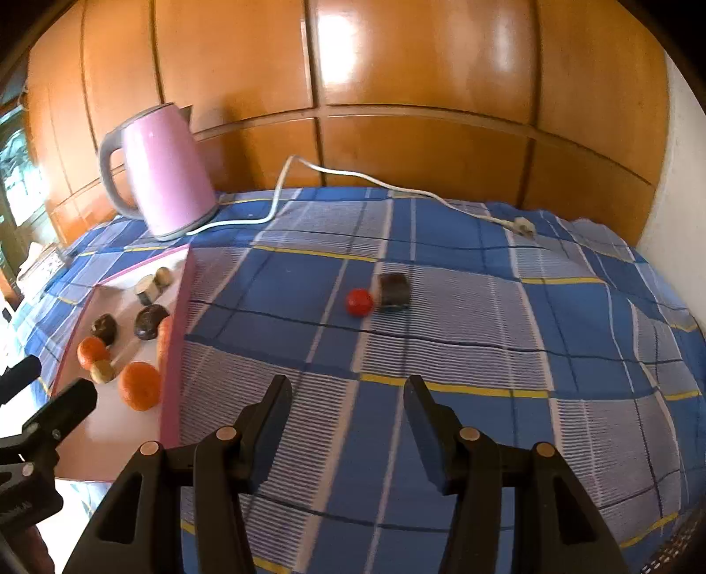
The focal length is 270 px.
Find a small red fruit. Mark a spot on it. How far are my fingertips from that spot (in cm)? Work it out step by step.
Where the fingertips would meet: at (349, 382), depth: about 12.9 cm
Small red fruit: at (358, 301), depth: about 24.2 cm
Forward = object depth - fingertip depth = 24.2 - 12.9 = 11.3 cm
Right of the fingertips: about 0.9 cm
Down from the fingertips: about -4.2 cm
Distance = sqrt(forward^2 + right^2 + down^2) = sqrt(11.3^2 + 0.9^2 + (-4.2)^2) = 12.1 cm
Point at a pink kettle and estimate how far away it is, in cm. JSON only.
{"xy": [161, 170], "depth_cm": 31.7}
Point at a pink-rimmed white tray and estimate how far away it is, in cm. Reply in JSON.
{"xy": [174, 353], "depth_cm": 19.8}
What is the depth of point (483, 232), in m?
0.314
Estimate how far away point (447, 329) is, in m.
0.234
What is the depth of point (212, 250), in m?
0.345
